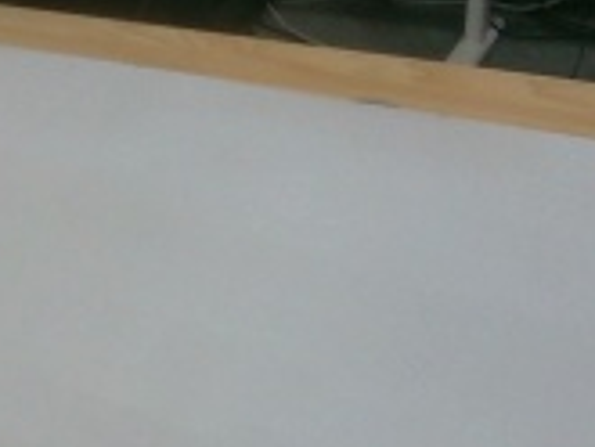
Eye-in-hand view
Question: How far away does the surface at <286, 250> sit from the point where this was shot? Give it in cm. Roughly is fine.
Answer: 36 cm

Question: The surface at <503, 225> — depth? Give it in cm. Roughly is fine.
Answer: 37 cm

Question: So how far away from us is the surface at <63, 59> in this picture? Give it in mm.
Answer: 523 mm

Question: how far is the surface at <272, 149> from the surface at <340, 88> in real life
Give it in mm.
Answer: 108 mm

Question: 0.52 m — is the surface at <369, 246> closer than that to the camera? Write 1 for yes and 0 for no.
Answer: 1

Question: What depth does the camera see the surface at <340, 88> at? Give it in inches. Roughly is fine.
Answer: 20 in

